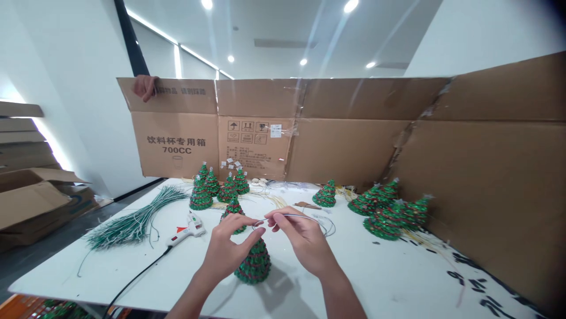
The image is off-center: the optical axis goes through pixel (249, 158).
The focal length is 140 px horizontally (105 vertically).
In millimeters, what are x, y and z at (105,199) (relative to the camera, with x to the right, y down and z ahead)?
(-1627, 622, 1566)

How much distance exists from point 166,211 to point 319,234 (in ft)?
1.89

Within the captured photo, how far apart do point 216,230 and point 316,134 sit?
2.112 feet

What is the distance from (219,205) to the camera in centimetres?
62.2

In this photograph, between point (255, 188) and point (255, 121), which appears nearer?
point (255, 121)

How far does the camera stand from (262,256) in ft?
1.07

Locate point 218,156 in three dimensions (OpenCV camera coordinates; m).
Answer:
(-0.176, -0.016, 0.795)

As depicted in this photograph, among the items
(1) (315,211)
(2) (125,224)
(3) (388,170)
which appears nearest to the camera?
(2) (125,224)

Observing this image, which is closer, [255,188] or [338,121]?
[338,121]

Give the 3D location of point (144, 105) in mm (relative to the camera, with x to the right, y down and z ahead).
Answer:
(-525, -352, 692)

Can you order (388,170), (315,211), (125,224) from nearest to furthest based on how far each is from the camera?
(125,224), (315,211), (388,170)

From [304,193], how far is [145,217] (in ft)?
2.39

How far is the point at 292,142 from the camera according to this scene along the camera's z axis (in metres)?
0.69

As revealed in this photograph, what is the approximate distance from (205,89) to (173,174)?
647 millimetres

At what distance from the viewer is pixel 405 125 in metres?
0.59

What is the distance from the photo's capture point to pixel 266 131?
682 mm

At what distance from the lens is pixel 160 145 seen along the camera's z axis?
78.0cm

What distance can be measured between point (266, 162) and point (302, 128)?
276mm

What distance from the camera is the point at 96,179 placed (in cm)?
157.4

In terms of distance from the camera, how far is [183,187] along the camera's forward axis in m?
0.73

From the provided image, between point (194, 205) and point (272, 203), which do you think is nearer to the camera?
point (194, 205)

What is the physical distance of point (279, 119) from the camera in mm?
649

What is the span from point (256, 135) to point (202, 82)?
1.285 ft
